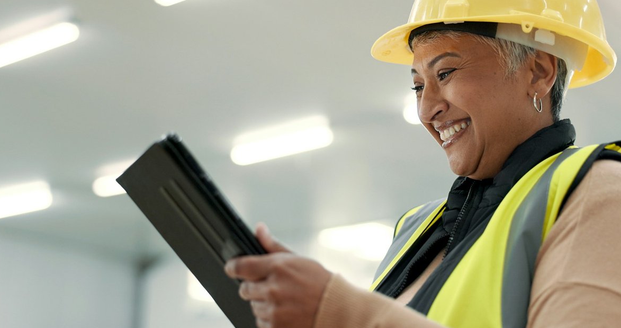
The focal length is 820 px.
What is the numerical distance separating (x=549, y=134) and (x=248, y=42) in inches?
204

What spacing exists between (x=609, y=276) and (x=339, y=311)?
1.31ft

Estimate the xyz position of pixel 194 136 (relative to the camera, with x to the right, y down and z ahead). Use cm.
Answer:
(-125, -30, 894)

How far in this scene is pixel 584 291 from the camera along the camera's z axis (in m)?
1.13

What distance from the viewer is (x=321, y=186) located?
10.9 meters

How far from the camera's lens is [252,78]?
735 cm

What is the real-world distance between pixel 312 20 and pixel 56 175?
533 centimetres

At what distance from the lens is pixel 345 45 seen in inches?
262

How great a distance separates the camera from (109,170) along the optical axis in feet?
33.4

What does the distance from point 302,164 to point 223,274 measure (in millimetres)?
8419

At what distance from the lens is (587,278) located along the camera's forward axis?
1.14m

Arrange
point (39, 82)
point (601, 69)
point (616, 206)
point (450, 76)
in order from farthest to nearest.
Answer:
1. point (39, 82)
2. point (601, 69)
3. point (450, 76)
4. point (616, 206)

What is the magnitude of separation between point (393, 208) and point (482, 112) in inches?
405

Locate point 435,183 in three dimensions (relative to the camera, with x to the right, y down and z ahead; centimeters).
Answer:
(161, 25, 1049)

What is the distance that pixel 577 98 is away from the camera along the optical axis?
24.9ft

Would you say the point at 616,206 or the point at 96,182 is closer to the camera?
the point at 616,206

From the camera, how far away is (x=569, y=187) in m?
1.28

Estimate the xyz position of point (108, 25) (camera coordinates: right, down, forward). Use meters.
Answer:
(-1.55, -1.07, 6.40)

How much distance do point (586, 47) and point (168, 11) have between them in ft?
15.3

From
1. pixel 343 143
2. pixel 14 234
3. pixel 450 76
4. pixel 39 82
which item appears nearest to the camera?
pixel 450 76

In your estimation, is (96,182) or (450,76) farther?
(96,182)

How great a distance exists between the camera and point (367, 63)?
22.9ft

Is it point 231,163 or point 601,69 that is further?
point 231,163
